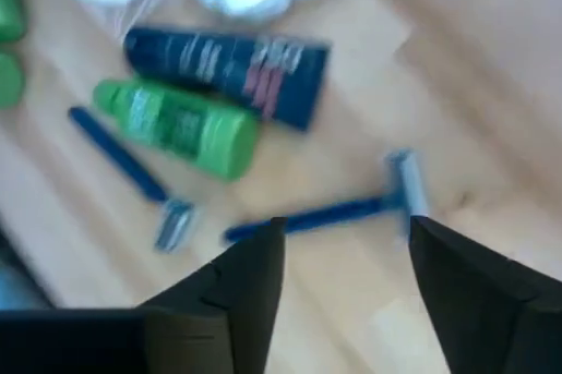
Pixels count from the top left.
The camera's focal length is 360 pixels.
If the image were mistakenly rotated 180 degrees, which side of centre would the green tube near column 181, row 123 land on, right or left?

right

If the picture were mirrored top-to-bottom, would the green tube near column 181, row 123 then sit nearer the bottom edge than the dark blue tube near column 230, row 60?

no

Printing this photo line by line beginning at the top, would the green tube near column 181, row 123 start printing earlier than the dark blue tube near column 230, row 60?

no

